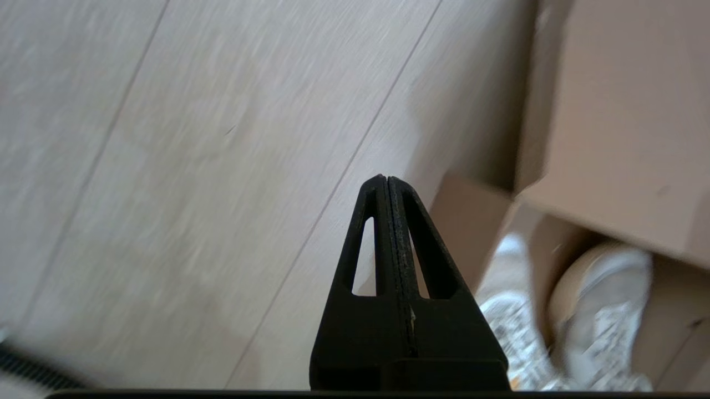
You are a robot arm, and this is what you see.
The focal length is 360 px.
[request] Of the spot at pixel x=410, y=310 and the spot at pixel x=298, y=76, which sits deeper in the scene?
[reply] The spot at pixel x=298, y=76
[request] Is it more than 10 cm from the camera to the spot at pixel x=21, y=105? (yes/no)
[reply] Yes
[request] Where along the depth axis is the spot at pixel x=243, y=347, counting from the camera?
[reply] 39.9 cm
